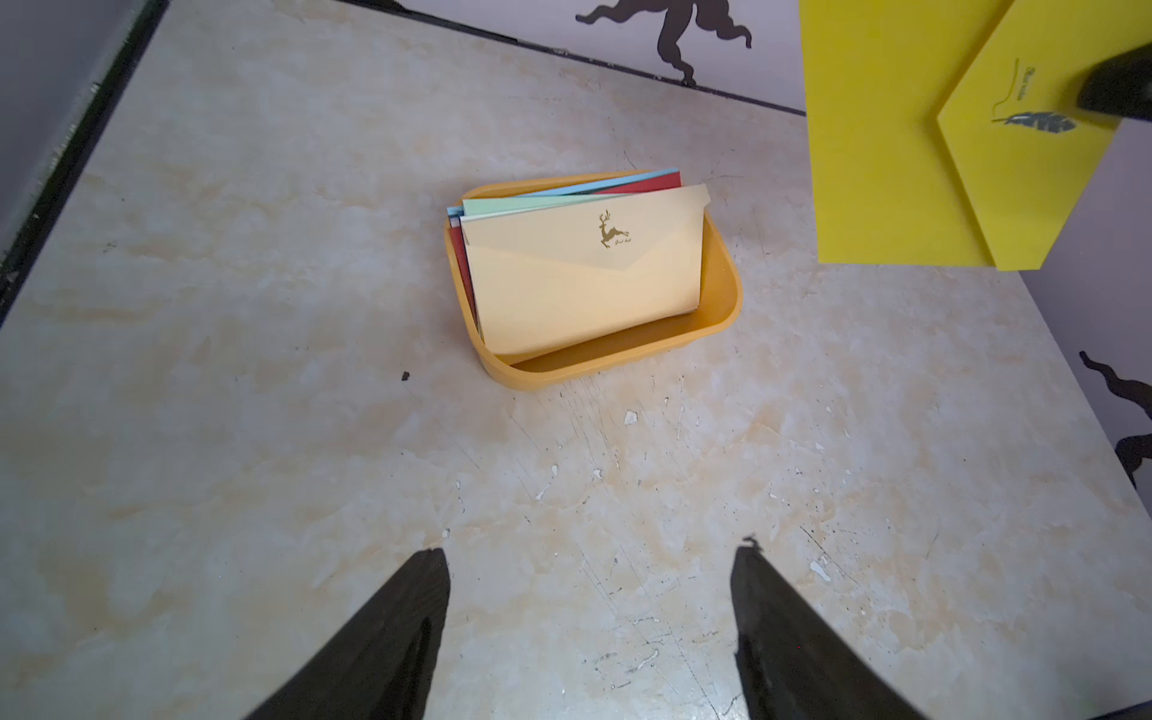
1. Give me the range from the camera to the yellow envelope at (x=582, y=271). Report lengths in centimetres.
32.2
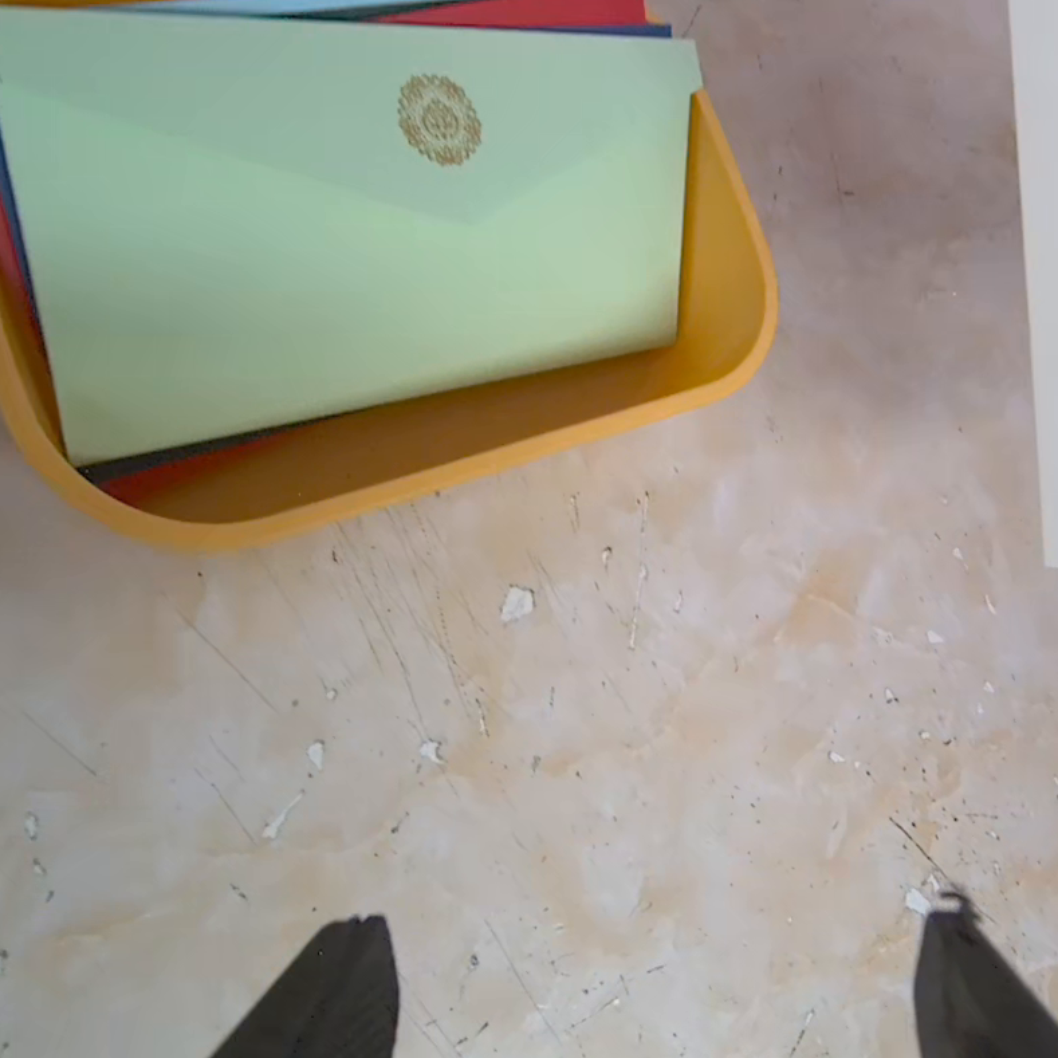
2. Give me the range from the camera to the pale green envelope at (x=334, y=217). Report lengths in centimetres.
25.9
